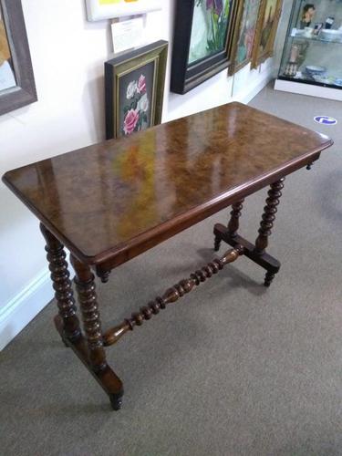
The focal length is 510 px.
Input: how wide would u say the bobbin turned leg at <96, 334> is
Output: Around 0.2 feet across.
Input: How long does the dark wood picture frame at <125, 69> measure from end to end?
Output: I'd say 1.7 feet.
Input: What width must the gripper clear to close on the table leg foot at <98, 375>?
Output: Looks like 0.3 feet.
